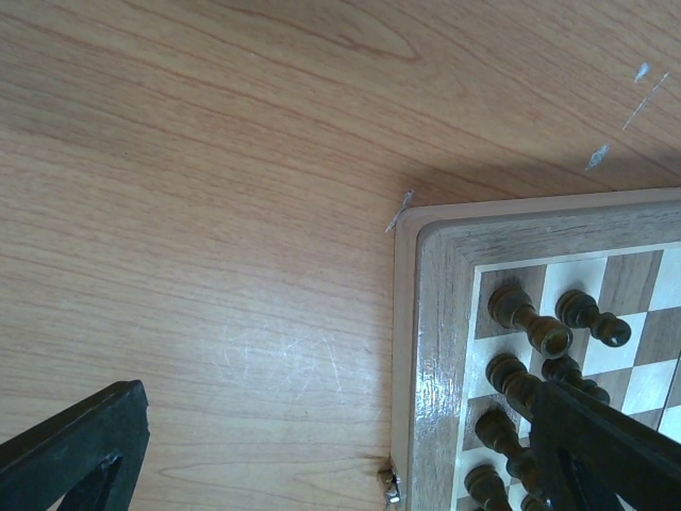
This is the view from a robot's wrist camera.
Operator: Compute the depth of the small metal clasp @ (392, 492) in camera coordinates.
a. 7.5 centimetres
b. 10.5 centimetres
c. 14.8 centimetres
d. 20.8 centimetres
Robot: d
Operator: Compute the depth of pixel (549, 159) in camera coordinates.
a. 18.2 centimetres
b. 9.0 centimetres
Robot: a
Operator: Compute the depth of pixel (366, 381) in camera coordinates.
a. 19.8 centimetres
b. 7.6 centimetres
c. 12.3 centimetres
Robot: a
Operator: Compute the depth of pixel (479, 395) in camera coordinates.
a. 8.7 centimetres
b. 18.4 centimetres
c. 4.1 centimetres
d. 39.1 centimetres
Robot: b
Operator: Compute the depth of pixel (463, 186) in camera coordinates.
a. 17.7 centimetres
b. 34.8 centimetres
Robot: a
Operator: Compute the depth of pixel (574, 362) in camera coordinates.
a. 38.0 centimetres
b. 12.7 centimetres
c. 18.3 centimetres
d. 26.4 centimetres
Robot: c
